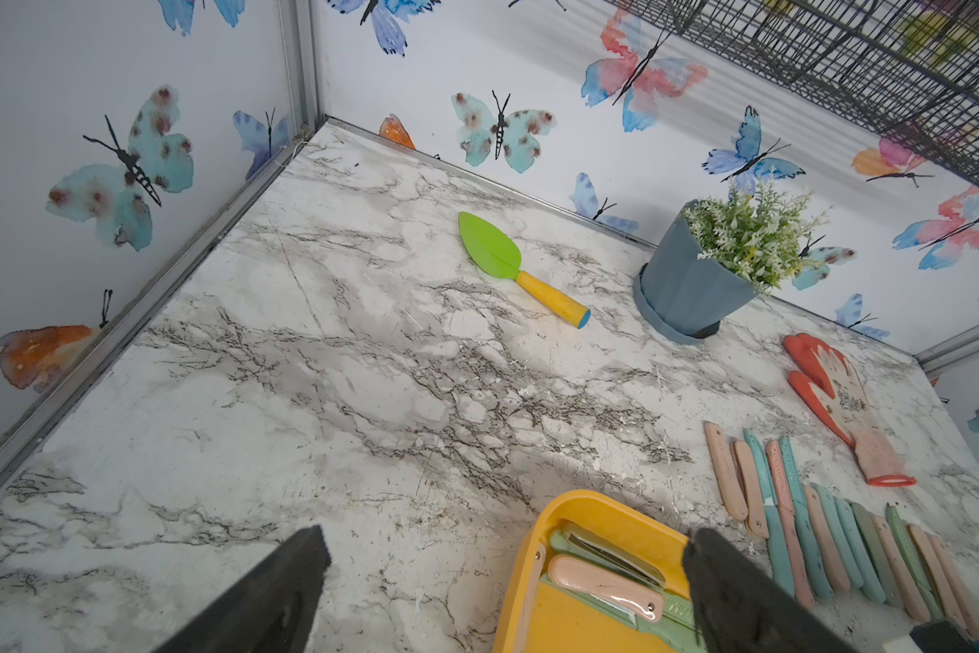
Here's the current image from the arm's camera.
i need the depth for the yellow box at x=572, y=631
[a] 0.28 m [b] 0.45 m
a
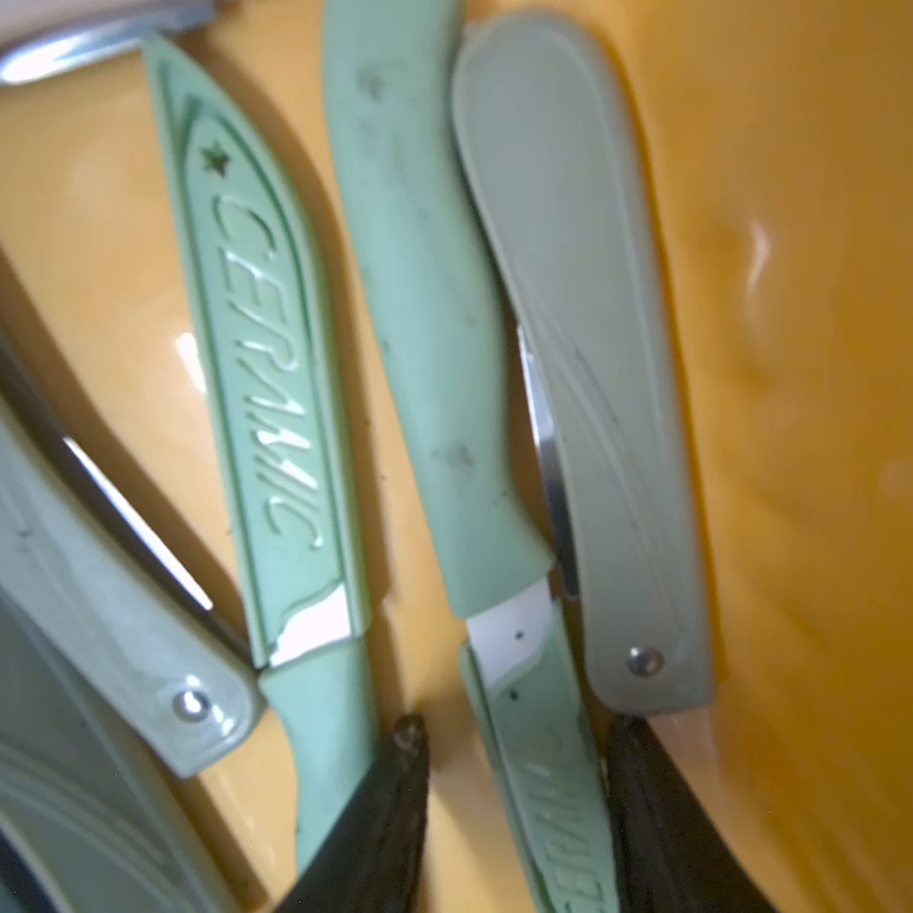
i need the depth for the teal knife at x=252, y=261
[a] 0.07 m [b] 0.14 m
a
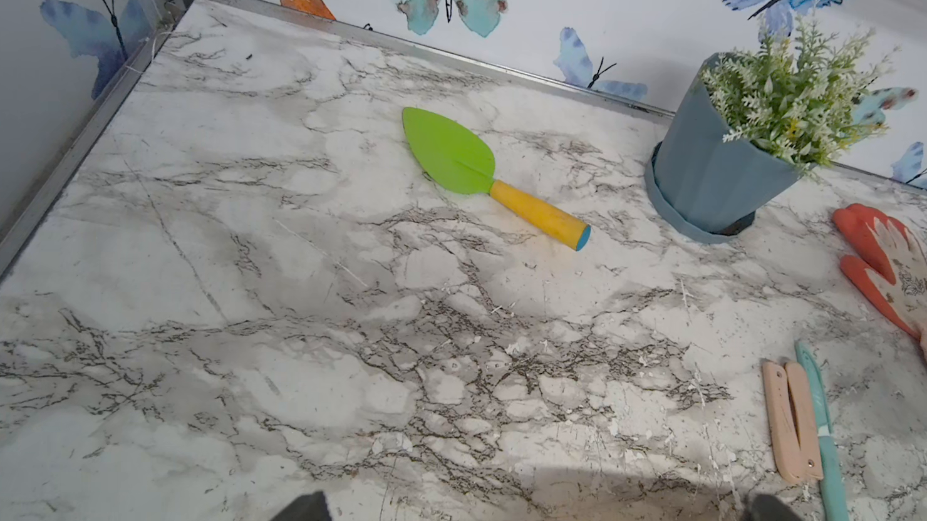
i need the depth for the teal handle at x=832, y=479
[a] 0.54 m [b] 0.37 m
b
